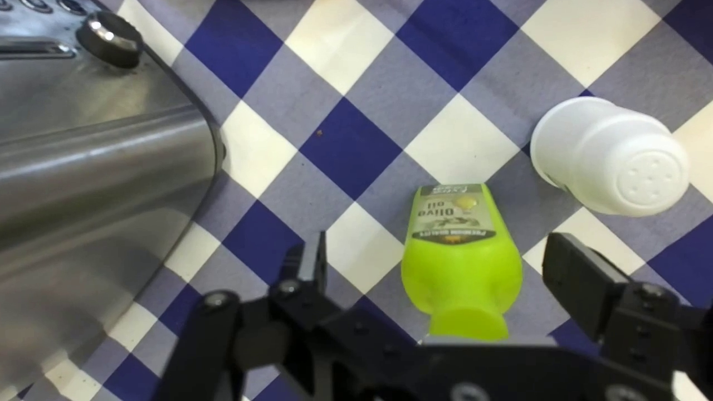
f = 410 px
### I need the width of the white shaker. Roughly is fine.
40 millimeters

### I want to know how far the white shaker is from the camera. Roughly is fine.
140 millimeters

